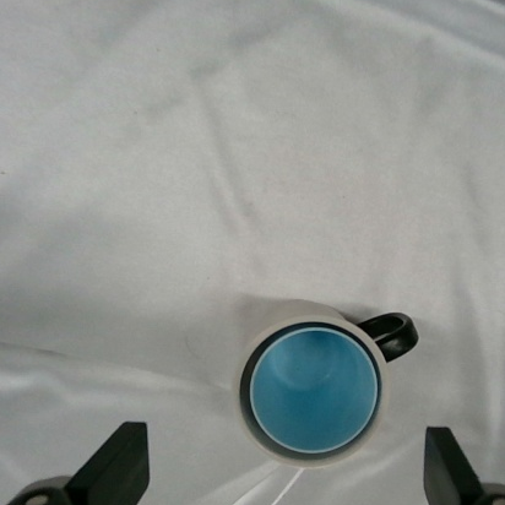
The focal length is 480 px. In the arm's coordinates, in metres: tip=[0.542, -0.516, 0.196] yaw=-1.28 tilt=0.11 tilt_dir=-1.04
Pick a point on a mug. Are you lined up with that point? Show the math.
Mug: at (311, 383)
Where the gripper would land: (277, 335)
Error right in the picture: about 0.025 m
Error up in the picture: about -0.037 m
Picture right, in the arm's axes = (cos(yaw), sin(yaw)) = (cos(-1.28), sin(-1.28)) = (0.287, -0.958)
Picture up, in the arm's axes = (-sin(yaw), cos(yaw)) = (0.958, 0.287)
Move = error right * picture right + error up * picture up = 0.025 * (0.287, -0.958) + (-0.037) * (0.958, 0.287) = (-0.028, -0.035) m
Target = tip + move = (0.542, -0.516) + (-0.028, -0.035) = (0.514, -0.551) m
Length of the move = sqrt((-0.028)^2 + (-0.035)^2) = 0.045 m
Lined up (within 0.02 m)? 0.045 >= 0.02, so no
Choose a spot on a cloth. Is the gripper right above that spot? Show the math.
Cloth: at (168, 153)
Where the gripper would land: (277, 335)
Error right in the picture: about -0.075 m
Error up in the picture: about 0.136 m
Picture right, in the arm's axes = (cos(yaw), sin(yaw)) = (cos(-1.28), sin(-1.28)) = (0.287, -0.958)
Picture up, in the arm's axes = (-sin(yaw), cos(yaw)) = (0.958, 0.287)
Move = error right * picture right + error up * picture up = -0.075 * (0.287, -0.958) + 0.136 * (0.958, 0.287) = (0.109, 0.111) m
Target = tip + move = (0.542, -0.516) + (0.109, 0.111) = (0.651, -0.405) m
Length of the move = sqrt(0.109^2 + 0.111^2) = 0.156 m
Lined up (within 0.02 m)? 0.156 >= 0.02, so no
